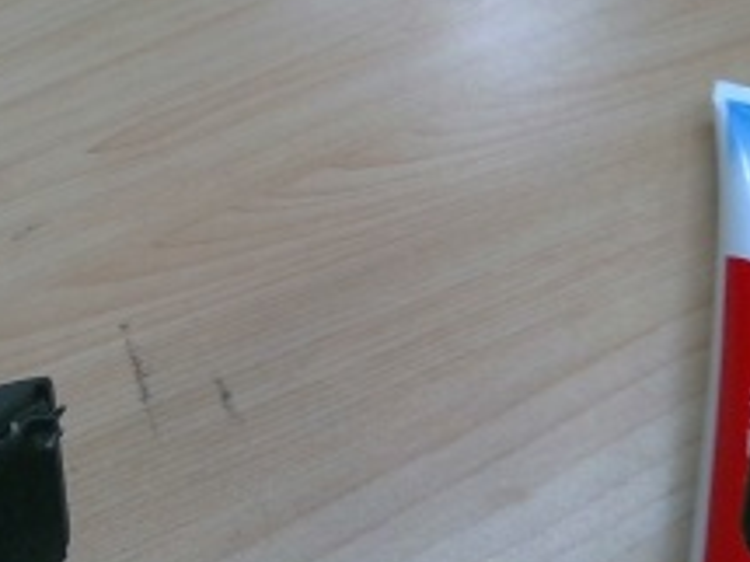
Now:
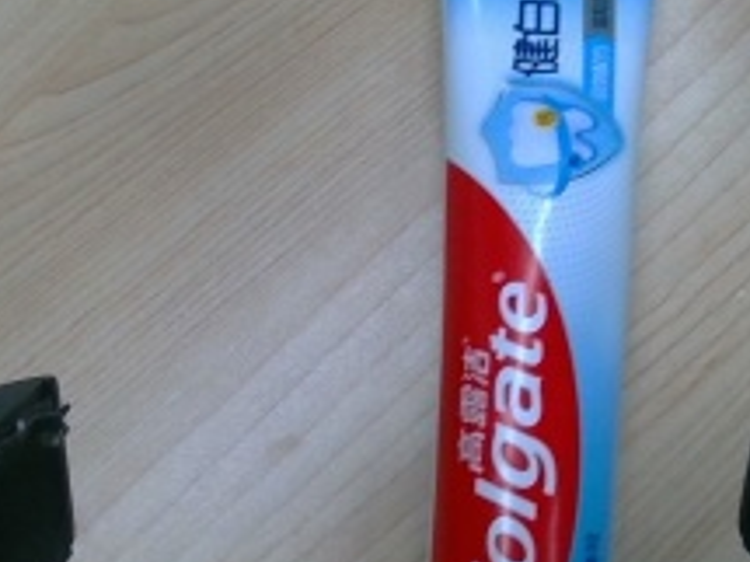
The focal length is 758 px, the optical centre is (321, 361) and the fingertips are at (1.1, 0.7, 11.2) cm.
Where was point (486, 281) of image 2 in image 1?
out of view
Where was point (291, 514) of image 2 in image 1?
out of view
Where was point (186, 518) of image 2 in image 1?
[386, 544]
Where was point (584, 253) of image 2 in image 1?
out of view
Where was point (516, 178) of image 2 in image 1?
out of view
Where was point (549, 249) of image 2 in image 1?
out of view
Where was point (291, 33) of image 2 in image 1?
[566, 165]
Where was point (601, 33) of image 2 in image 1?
out of view
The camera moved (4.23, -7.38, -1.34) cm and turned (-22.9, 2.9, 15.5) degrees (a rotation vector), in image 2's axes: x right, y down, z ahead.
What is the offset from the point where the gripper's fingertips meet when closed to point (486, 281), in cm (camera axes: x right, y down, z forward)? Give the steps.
Same point in image 1: out of view, so can't triangulate
Depth ~ 16.0 cm
Right of the camera = (x - centre x) * depth / focal length = (486 - 321) * 16.0 / 758 = 3.5 cm
Down from the camera = (y - centre y) * depth / focal length = (281 - 361) * 16.0 / 758 = -1.7 cm
From the fingertips = (right, down, depth) - fingertips = (3.5, -1.7, 16.0) - (1.1, 0.7, 11.2) = (2.4, -2.4, 4.8) cm
Between the fingers? no
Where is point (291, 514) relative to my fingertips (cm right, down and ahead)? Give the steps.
Same point in image 1: out of view, so can't triangulate
Depth ~ 19.0 cm
Right of the camera = (x - centre x) * depth / focal length = (291 - 321) * 19.0 / 758 = -0.8 cm
Down from the camera = (y - centre y) * depth / focal length = (514 - 361) * 19.0 / 758 = 3.8 cm
From the fingertips = (right, down, depth) - fingertips = (-0.8, 3.8, 19.0) - (1.1, 0.7, 11.2) = (-1.9, 3.1, 7.8) cm
Between the fingers? no
